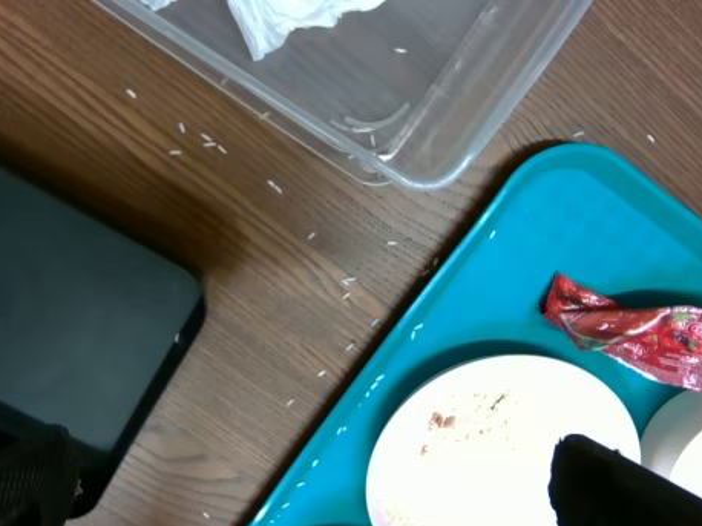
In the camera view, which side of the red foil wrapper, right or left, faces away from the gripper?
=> right
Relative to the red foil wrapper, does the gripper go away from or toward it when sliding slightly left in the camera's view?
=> away from
